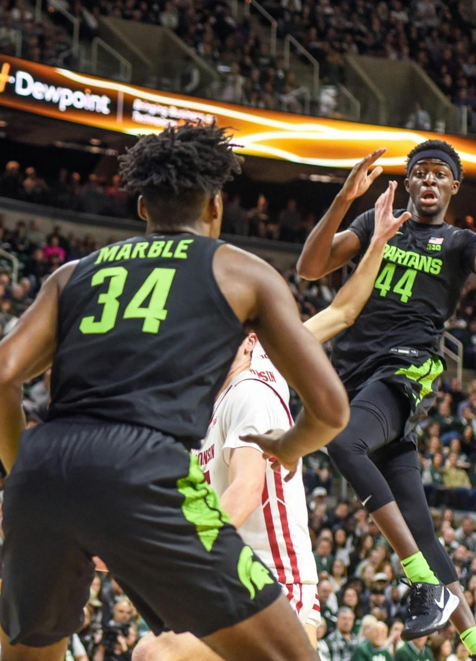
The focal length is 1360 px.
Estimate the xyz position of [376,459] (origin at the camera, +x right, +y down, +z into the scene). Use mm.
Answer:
(660, 612, 6435)

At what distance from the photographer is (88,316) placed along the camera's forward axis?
135 inches

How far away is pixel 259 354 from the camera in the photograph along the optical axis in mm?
5533

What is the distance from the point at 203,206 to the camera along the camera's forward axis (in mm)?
3700

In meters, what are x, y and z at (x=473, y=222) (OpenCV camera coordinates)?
(5.12, -2.35, 29.67)

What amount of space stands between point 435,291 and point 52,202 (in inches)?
782

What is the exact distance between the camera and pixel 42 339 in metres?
3.47

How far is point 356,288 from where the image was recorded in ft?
18.3

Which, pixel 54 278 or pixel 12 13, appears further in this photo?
pixel 12 13

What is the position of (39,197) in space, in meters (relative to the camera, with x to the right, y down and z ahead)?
(-3.72, -2.48, 25.58)

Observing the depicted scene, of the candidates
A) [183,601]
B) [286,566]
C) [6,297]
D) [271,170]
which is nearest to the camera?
[183,601]

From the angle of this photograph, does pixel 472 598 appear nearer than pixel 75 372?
No

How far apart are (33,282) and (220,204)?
58.5ft

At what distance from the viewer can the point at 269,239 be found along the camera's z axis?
89.6 feet

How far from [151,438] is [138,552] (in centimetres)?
28

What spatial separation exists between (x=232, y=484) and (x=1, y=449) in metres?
1.30

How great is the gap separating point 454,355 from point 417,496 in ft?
62.2

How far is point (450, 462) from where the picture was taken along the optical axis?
1985 cm

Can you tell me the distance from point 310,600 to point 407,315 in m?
1.57

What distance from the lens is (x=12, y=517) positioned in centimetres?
329

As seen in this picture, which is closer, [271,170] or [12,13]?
[12,13]

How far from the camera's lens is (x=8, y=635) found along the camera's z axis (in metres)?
3.41

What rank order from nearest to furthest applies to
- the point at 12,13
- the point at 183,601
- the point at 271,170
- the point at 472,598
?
the point at 183,601 → the point at 472,598 → the point at 12,13 → the point at 271,170
